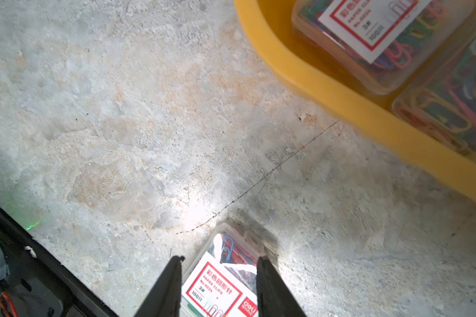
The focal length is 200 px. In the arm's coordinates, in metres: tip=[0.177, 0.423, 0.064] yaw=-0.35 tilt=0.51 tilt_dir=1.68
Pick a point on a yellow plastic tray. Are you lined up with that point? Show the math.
Yellow plastic tray: pixel (304, 68)
Going straight down, the gripper lands at: (232, 230)
Gap right in the image ≈ 0.035 m
Gap up in the image ≈ 0.081 m
Image right, in the arm's axes = (cos(yaw), sin(yaw)) = (cos(-0.35), sin(-0.35)) = (0.939, -0.343)
Image up, in the arm's axes = (-sin(yaw), cos(yaw)) = (0.343, 0.939)
Move = gap right * image right + gap up * image up = 0.035 * (0.939, -0.343) + 0.081 * (0.343, 0.939) = (0.061, 0.064) m
Target = tip + move = (0.177, 0.423) + (0.061, 0.064) = (0.238, 0.487) m
Distance to move = sqrt(0.061^2 + 0.064^2) = 0.088 m
Lined up (within 0.02 m)? 0.088 >= 0.02, so no
